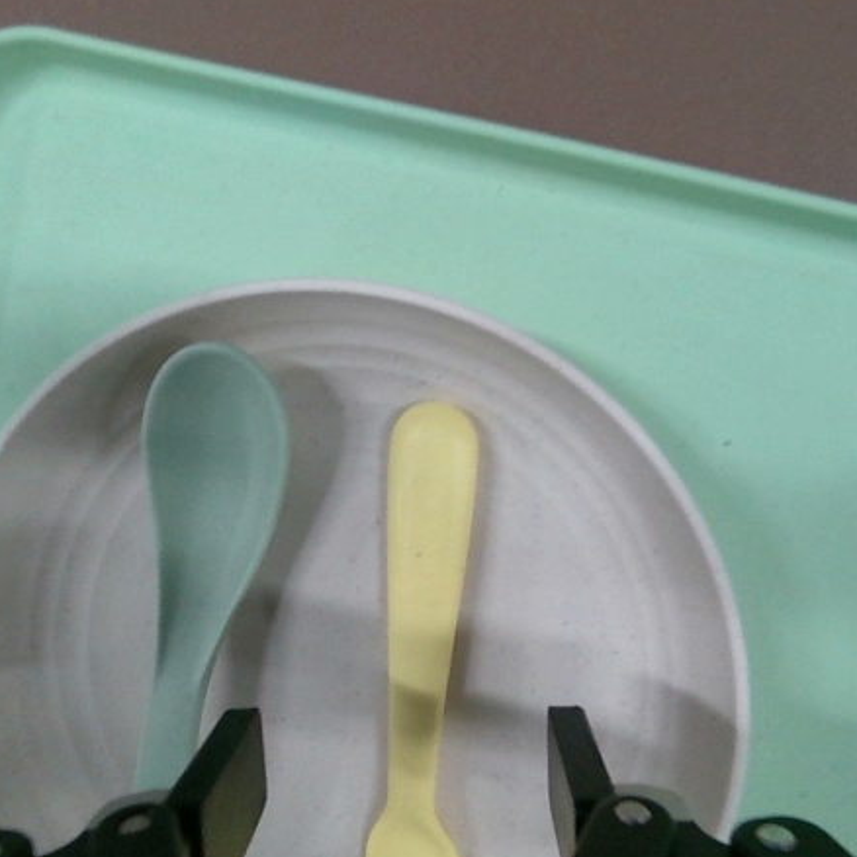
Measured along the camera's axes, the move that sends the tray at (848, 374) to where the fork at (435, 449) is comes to 3.9 in left, 0.7 in down and 0.1 in forward.
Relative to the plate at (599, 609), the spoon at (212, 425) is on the left in the image.
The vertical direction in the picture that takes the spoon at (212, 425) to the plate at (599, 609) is down.
